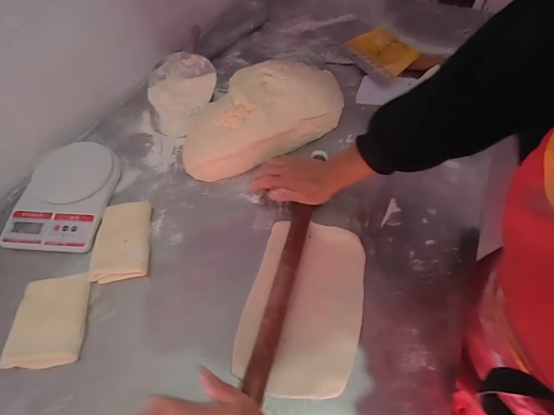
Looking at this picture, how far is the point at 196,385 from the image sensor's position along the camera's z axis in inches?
15.45

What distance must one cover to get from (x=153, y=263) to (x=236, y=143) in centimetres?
25.1

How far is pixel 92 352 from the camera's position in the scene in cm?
41.3

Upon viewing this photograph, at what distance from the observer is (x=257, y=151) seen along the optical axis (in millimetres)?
557

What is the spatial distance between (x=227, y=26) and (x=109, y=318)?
0.777 metres

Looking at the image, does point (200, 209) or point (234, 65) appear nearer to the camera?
point (200, 209)

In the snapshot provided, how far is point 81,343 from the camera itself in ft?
1.363

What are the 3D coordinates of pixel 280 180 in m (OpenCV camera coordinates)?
(0.006, -0.047, 0.496)

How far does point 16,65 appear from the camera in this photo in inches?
27.23

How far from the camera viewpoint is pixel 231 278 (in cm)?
47.7

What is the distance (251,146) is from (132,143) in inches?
10.29

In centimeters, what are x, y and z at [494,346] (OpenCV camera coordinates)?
(28.6, 18.2, 40.9)

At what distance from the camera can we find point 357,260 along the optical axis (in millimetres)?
470

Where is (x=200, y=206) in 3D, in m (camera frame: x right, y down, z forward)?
(-0.139, -0.003, 0.535)

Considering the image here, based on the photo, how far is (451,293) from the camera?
0.445 meters

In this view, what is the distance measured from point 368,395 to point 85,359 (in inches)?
14.74

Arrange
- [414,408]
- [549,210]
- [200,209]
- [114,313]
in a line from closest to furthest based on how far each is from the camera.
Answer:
[549,210] → [414,408] → [114,313] → [200,209]

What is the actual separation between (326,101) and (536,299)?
0.473m

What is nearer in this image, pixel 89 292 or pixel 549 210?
pixel 549 210

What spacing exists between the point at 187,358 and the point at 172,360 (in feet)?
0.063

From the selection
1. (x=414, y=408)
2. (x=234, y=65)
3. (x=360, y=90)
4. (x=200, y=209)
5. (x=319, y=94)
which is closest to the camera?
(x=414, y=408)

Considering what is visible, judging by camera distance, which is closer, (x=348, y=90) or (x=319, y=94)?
(x=319, y=94)

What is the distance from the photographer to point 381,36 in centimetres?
74.5
